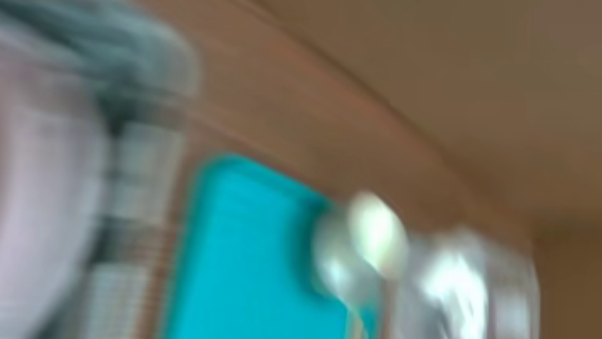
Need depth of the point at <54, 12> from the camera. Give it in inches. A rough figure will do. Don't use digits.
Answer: sixteen inches
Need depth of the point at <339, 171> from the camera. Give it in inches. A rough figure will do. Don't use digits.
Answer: twenty-seven inches
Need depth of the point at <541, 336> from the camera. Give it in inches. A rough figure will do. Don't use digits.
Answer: forty-five inches
